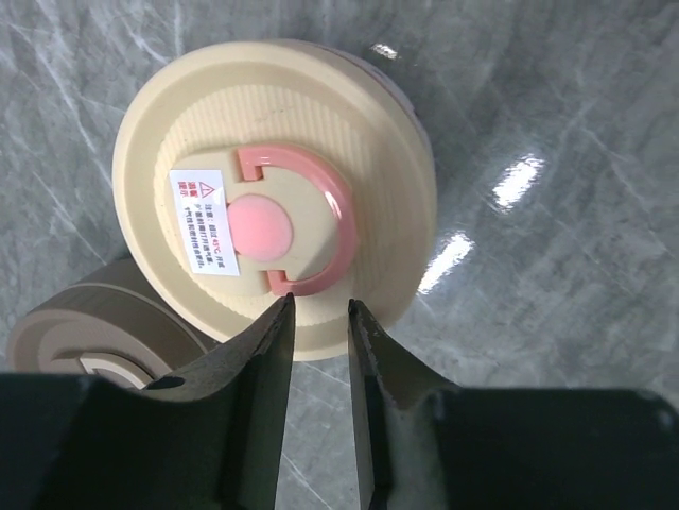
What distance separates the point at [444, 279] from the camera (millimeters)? 208 millimeters
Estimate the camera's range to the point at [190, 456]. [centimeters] 5.5 centimeters
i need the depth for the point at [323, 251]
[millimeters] 141 millimeters
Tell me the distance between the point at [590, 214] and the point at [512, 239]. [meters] 0.033 meters
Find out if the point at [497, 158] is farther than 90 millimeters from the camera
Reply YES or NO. YES
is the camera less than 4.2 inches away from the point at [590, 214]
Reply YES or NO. NO
